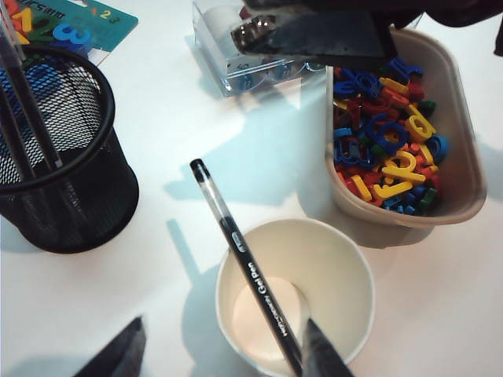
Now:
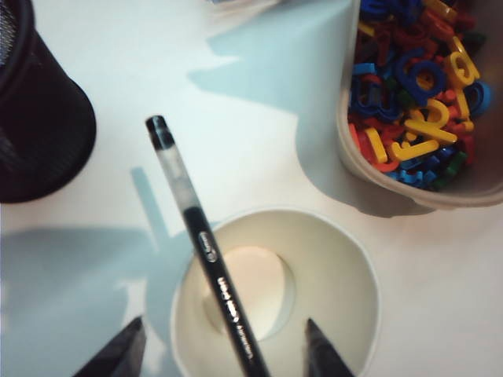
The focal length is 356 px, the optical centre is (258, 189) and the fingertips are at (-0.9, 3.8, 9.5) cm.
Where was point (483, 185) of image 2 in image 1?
[453, 209]
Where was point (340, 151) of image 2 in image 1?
[334, 195]
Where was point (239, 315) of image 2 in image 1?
[265, 289]
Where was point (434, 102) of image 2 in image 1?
[402, 152]
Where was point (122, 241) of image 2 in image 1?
[160, 277]
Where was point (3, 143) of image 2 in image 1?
[74, 199]
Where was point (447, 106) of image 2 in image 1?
[414, 155]
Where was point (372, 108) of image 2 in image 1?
[353, 159]
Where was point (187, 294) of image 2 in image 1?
[224, 297]
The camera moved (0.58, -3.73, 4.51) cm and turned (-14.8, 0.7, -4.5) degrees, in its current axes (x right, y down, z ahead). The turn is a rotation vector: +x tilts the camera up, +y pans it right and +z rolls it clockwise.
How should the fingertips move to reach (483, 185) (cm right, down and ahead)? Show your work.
In image 1: (453, 209)
Lens distortion: small
Corrected for the turn = (453, 209) rotated by (14.8, -0.7, 4.5) degrees = (451, 132)
Disparity in y = 132 - 185 = -53 px
Pixels from centre = 132 - 189 = -57 px
Depth = (focal length · move down - pixels from centre · move ahead) / disparity = (356 · (-3.73) - (-57) · 4.51) / (-53) = (-1327.88 - (-257.07)) / (-53) = -1070.81 / (-53) = 20.2 cm
Right of the camera = (x - centre x) · depth / focal length = (483 - 258) · 20.2 / 356 = 12.8 cm
Down from the camera = (y - centre y) · depth / focal length = (185 - 189) · 20.2 / 356 = -0.2 cm
Offset = (right, down, depth) - fingertips = (12.8, -0.2, 20.2) - (-0.9, 3.8, 9.5) = (13.7, -4.0, 10.7) cm
Would the fingertips close on that exact spot? no
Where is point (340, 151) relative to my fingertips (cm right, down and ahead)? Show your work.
In image 1: (334, 195)
Lens distortion: small
Corrected for the turn = (334, 195) rotated by (14.8, -0.7, 4.5) degrees = (334, 108)
Disparity in y = 108 - 151 = -43 px
Pixels from centre = 108 - 189 = -81 px
Depth = (focal length · move down - pixels from centre · move ahead) / disparity = (356 · (-3.73) - (-81) · 4.51) / (-43) = (-1327.88 - (-365.31)) / (-43) = -962.57 / (-43) = 22.4 cm
Right of the camera = (x - centre x) · depth / focal length = (340 - 258) · 22.4 / 356 = 5.2 cm
Down from the camera = (y - centre y) · depth / focal length = (151 - 189) · 22.4 / 356 = -2.4 cm
Offset = (right, down, depth) - fingertips = (5.2, -2.4, 22.4) - (-0.9, 3.8, 9.5) = (6.1, -6.2, 12.9) cm
Would the fingertips close on that exact spot? no
